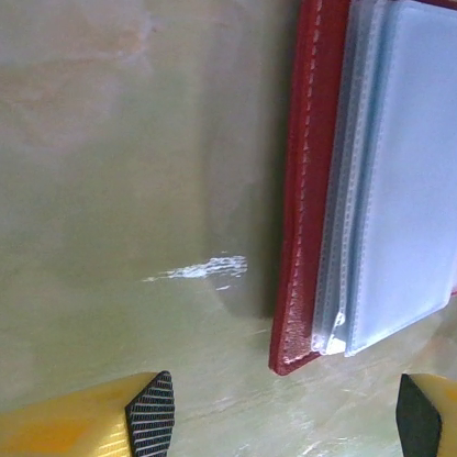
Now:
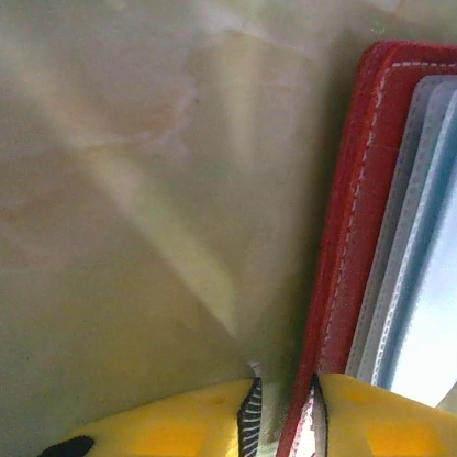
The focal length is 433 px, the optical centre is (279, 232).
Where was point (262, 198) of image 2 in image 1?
[215, 112]
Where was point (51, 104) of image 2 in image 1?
[53, 26]
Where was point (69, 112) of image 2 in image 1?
[66, 32]
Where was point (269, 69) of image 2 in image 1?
[207, 9]
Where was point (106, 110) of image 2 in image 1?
[91, 32]
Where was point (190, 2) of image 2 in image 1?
out of view
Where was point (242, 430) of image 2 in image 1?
on the gripper
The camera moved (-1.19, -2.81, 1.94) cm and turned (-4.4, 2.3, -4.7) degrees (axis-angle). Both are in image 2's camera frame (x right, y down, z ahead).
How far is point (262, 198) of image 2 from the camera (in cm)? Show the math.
In image 1: (215, 112)
Lens distortion: small
Corrected for the turn = (215, 112) rotated by (4.4, -2.3, 4.7) degrees = (207, 69)
Disparity in y = 69 - 198 = -129 px
Pixels from centre = 69 - 232 = -163 px
Depth = (focal length * move down - pixels from centre * move ahead) / disparity = (433 * (-2.81) - (-163) * 1.94) / (-129) = (-1216.73 - (-316.22)) / (-129) = -900.51 / (-129) = 7.0 cm
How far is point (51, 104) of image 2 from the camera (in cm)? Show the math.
In image 1: (53, 26)
Lens distortion: small
Corrected for the turn = (53, 26) rotated by (4.4, -2.3, 4.7) degrees = (40, -42)
Disparity in y = -42 - 104 = -146 px
Pixels from centre = -42 - 232 = -274 px
Depth = (focal length * move down - pixels from centre * move ahead) / disparity = (433 * (-2.81) - (-274) * 1.94) / (-146) = (-1216.73 - (-531.56)) / (-146) = -685.17 / (-146) = 4.7 cm
